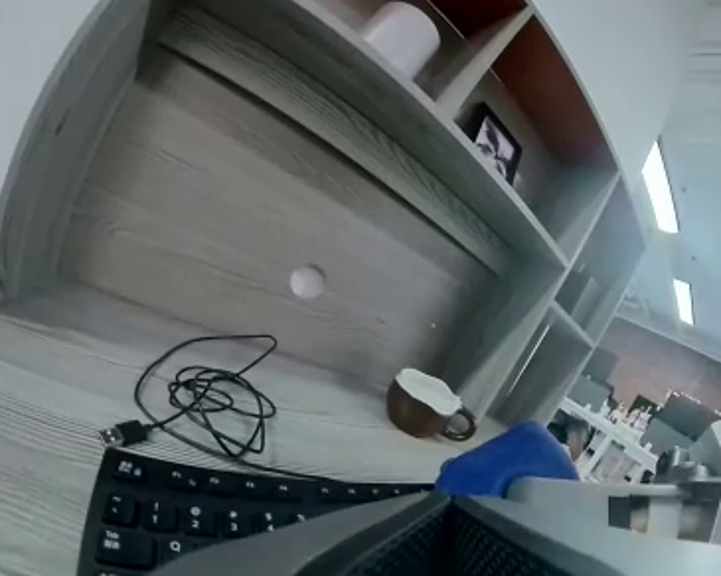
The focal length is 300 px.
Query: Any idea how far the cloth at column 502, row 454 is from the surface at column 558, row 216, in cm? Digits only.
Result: 47.5
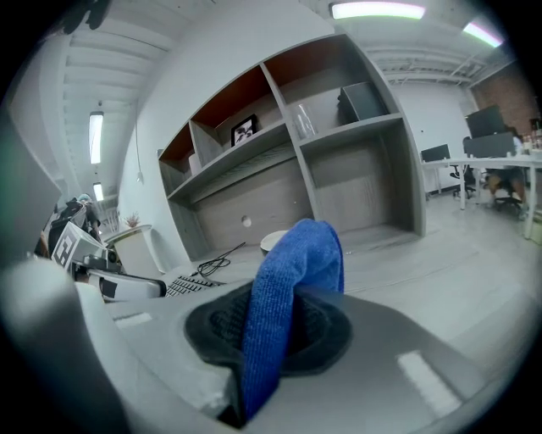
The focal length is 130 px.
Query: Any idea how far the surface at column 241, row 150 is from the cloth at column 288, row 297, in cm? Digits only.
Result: 37.2
